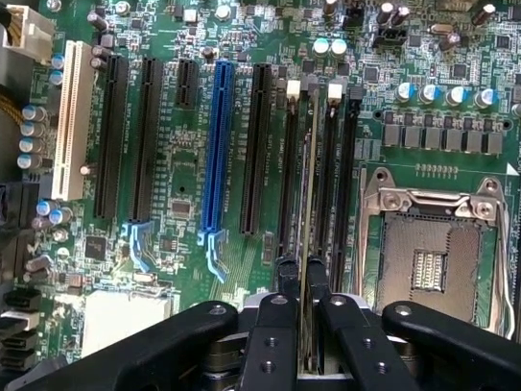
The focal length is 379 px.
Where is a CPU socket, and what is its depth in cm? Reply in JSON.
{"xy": [433, 251], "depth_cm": 19.4}
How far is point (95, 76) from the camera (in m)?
0.213
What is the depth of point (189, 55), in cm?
21.0
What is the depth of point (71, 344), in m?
0.213
